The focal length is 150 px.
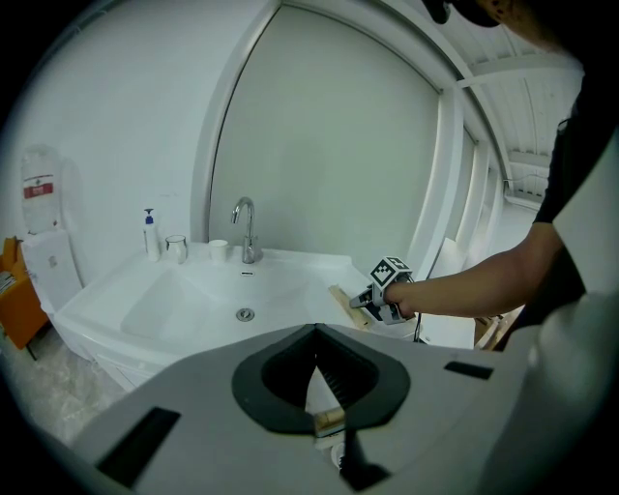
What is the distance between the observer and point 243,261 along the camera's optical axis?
558 millimetres

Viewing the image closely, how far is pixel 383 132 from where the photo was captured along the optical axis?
2.458ft

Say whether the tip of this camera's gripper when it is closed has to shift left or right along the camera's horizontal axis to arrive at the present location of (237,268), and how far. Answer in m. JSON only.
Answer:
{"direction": "left", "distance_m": 0.291}

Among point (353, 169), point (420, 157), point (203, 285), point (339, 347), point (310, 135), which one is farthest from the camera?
point (420, 157)

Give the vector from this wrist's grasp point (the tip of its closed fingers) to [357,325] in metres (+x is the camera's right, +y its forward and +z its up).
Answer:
(0.124, 0.265, -0.162)

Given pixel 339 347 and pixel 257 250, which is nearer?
pixel 339 347

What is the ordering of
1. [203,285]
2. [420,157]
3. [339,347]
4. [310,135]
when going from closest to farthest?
[339,347]
[203,285]
[310,135]
[420,157]

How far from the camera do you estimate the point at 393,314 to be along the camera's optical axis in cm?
30.9

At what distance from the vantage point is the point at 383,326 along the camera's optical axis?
36.6 cm

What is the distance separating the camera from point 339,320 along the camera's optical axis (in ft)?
1.376

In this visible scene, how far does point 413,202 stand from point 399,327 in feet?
3.541

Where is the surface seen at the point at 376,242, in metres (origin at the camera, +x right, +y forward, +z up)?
(0.497, 1.042, 0.054)

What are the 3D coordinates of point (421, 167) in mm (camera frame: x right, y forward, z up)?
(906, 935, 671)

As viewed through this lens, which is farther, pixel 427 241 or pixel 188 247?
pixel 427 241

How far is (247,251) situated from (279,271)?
151 millimetres

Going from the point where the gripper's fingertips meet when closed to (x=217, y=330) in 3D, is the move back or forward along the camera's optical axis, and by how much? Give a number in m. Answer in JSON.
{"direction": "forward", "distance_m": 0.275}

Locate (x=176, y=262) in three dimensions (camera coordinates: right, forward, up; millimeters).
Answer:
(-510, 439, -50)

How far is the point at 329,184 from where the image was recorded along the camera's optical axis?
0.781m

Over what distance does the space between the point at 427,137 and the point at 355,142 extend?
0.807 meters

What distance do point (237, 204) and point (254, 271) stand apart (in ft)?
0.879

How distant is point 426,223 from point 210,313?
1.569m

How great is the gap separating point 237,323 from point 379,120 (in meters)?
1.326

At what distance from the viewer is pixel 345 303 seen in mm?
454

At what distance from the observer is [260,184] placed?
675 millimetres

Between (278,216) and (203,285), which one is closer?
(203,285)

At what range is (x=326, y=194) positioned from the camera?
79.9cm

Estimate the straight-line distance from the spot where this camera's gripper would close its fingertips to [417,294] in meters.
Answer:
0.276
